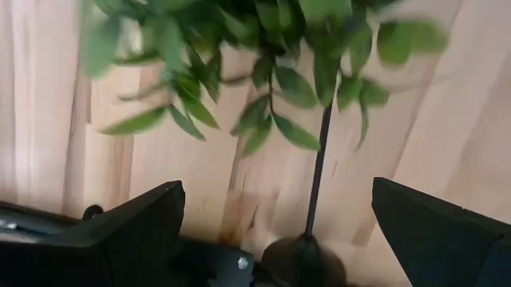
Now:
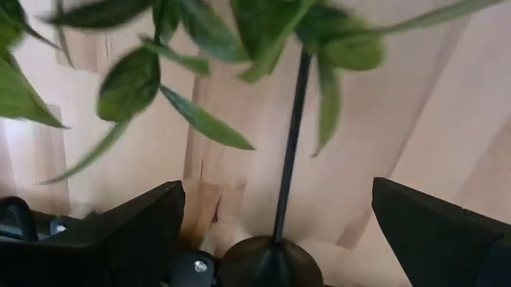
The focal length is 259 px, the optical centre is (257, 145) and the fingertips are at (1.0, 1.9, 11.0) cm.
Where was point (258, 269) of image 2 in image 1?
[294, 260]
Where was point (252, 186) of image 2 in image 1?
[283, 196]
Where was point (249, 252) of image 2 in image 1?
[285, 246]
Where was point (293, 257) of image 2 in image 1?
[323, 250]
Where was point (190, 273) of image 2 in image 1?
[234, 269]
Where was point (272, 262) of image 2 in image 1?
[305, 255]
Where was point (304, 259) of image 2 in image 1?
[331, 254]
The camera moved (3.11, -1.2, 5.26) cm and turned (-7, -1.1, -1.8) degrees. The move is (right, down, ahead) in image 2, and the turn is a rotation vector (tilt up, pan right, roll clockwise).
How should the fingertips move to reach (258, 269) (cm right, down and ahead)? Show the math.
Match in image 1: (294, 260)
Lens distortion: small
Corrected for the turn = (294, 260) rotated by (7, 1.1, 1.8) degrees = (294, 225)
Parallax in y = 225 - 269 = -44 px
Pixels from centre = 225 - 145 = 80 px
Depth = (focal length · move down - pixels from centre · move ahead) / parallax = (259 · (-1.2) - 80 · 5.26) / (-44) = (-310.8 - 420.8) / (-44) = -731.6 / (-44) = 16.6 cm
Right of the camera = (x - centre x) · depth / focal length = (258 - 257) · 16.6 / 259 = 0.1 cm
Down from the camera = (y - centre y) · depth / focal length = (269 - 145) · 16.6 / 259 = 7.9 cm
From the fingertips = (right, down, depth) - fingertips = (0.1, 7.9, 16.6) - (1.0, 1.9, 11.0) = (-0.9, 6.0, 5.6) cm
Between the fingers? no
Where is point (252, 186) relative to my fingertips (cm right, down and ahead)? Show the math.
Match in image 1: (283, 196)
Lens distortion: small
Corrected for the turn = (283, 196) rotated by (7, 1.1, 1.8) degrees = (286, 165)
Parallax in x = 286 - 252 = 34 px
Pixels from centre = 286 - 257 = 29 px
Depth = (focal length · move right - pixels from centre · move ahead) / parallax = (259 · 3.11 - 29 · 5.26) / 34 = (805.49 - 152.54) / 34 = 652.95 / 34 = 19.2 cm
Right of the camera = (x - centre x) · depth / focal length = (252 - 257) · 19.2 / 259 = -0.4 cm
Down from the camera = (y - centre y) · depth / focal length = (186 - 145) · 19.2 / 259 = 3.0 cm
From the fingertips = (right, down, depth) - fingertips = (-0.4, 3.0, 19.2) - (1.0, 1.9, 11.0) = (-1.4, 1.1, 8.2) cm
Between the fingers? no
